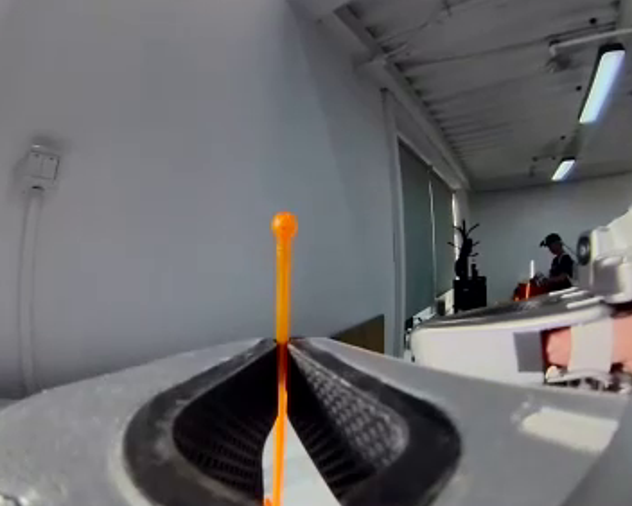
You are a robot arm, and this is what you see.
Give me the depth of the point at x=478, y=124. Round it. ~106 in.
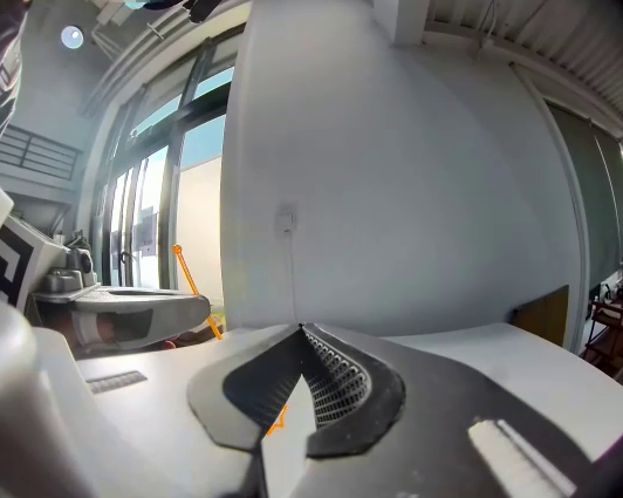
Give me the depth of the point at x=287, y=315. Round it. ~31 in.
